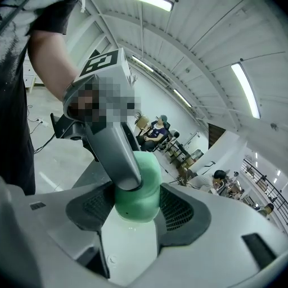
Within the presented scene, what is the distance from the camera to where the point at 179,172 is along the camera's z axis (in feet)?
10.969

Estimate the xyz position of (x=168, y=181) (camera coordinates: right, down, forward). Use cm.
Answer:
(67.8, 106.4, 226.8)

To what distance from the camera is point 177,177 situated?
288.3 centimetres

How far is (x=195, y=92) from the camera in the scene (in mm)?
2849

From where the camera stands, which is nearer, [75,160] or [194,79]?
[75,160]

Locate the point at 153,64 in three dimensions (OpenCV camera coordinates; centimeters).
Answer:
(46.4, -322.6, 272.2)

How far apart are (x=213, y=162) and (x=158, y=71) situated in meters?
4.645

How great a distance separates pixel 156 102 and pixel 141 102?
0.858m

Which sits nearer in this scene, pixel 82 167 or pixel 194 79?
pixel 82 167

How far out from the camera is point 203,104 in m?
3.209

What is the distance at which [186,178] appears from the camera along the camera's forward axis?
1.790 metres

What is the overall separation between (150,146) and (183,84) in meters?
3.141

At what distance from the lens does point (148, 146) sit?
1915mm

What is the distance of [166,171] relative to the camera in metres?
2.725

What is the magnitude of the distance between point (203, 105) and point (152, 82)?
3005 mm

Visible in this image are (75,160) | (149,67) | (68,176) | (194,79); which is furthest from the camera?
(149,67)

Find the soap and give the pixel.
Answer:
(145, 194)

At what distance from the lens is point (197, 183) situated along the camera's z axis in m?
1.619
